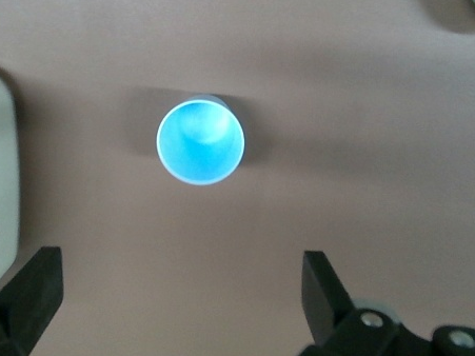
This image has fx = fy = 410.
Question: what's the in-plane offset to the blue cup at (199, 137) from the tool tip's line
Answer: Right by 0.0 centimetres; up by 1.8 centimetres.

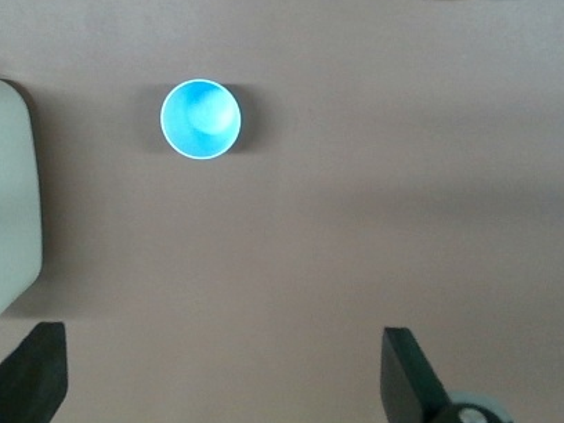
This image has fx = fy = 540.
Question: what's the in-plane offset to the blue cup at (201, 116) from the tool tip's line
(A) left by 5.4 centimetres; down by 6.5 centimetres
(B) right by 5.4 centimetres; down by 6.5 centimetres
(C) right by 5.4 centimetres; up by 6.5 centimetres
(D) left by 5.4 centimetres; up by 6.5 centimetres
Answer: D

